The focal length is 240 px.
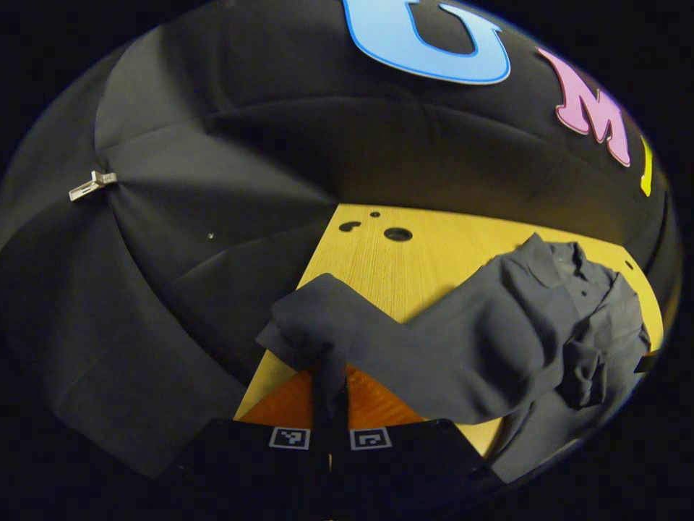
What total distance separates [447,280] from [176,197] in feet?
1.649

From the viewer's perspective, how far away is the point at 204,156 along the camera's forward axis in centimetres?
34.8

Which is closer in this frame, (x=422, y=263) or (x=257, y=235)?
(x=422, y=263)

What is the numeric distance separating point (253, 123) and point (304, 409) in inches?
19.09

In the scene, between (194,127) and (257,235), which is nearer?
(194,127)

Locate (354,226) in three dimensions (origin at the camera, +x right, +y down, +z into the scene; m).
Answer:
(0.015, -0.073, 0.441)

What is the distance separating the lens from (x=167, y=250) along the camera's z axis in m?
0.369

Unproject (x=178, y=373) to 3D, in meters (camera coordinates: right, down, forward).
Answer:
(-0.369, 0.285, 0.351)

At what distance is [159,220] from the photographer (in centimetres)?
33.7

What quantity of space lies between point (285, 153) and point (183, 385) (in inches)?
24.27

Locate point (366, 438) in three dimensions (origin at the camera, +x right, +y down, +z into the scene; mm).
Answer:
(9, 74, 61)

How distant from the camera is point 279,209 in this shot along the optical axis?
48.4cm

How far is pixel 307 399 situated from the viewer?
0.317 feet

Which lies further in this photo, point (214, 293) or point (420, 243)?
point (214, 293)

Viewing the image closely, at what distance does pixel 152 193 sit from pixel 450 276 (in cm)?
54.2

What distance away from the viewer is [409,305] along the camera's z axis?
264 mm

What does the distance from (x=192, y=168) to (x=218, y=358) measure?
53.1cm

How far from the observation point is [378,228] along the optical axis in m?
0.433

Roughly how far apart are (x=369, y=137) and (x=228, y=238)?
372 millimetres

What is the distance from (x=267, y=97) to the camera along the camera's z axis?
0.976 ft

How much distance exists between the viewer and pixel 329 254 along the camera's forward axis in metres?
0.361
